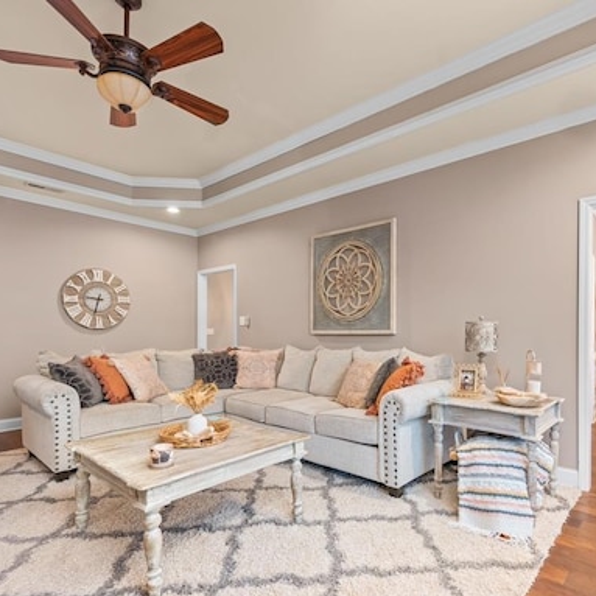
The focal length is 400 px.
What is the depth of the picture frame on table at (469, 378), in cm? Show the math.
Edges: (470, 363), (470, 398)
True size ≈ 24.2 cm
Size in pixels = 398 - 363 = 35 px
Distance from the camera = focal length * true size / size in pixels = 400 * 24.2 / 35 = 276.6 cm
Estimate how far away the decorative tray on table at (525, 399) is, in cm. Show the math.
Edges: (494, 392), (546, 401)
True size ≈ 32.5 cm
Size in pixels = sqrt((546 - 494)^2 + (401 - 392)^2) = 53 px
Distance from the camera = focal length * true size / size in pixels = 400 * 32.5 / 53 = 245.3 cm
